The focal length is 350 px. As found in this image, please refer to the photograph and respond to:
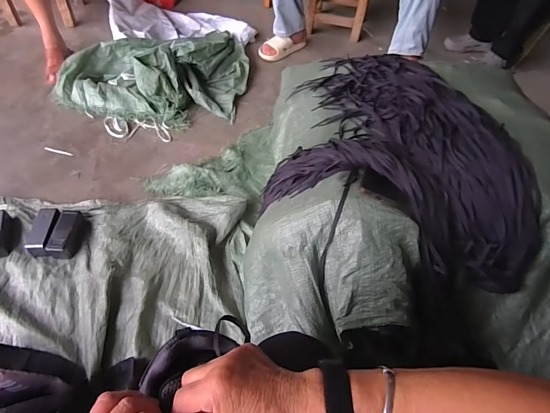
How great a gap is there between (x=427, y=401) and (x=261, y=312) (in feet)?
1.695

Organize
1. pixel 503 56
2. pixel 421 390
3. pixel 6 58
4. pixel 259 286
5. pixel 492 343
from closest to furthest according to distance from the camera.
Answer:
pixel 421 390, pixel 259 286, pixel 492 343, pixel 6 58, pixel 503 56

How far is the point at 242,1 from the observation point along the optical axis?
2.160 metres

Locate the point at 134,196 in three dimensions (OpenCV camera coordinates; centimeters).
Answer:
(-44.5, -3.1, 107.7)

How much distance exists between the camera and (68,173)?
114.1 centimetres

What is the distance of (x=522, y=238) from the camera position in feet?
2.341

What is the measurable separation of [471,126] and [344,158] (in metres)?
0.318

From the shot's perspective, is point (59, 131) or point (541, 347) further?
point (59, 131)

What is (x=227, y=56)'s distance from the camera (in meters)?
1.583

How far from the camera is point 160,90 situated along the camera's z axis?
4.216 feet

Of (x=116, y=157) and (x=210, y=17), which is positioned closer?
(x=116, y=157)

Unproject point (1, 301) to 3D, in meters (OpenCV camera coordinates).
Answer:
(-0.671, 0.232, 0.819)

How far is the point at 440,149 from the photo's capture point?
2.475 feet

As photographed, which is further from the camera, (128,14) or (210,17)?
(210,17)

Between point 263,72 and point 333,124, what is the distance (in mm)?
899

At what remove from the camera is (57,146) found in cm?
121.7

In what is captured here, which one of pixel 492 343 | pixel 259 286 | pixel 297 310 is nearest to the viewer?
pixel 297 310

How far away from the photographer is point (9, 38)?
167.5 cm

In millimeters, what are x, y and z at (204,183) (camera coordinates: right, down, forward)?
(-225, -71, 1094)

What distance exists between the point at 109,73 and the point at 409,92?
4.112 ft

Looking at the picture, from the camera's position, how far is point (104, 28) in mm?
1769

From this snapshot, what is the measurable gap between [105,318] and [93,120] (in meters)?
0.814

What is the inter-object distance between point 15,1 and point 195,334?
2153 mm
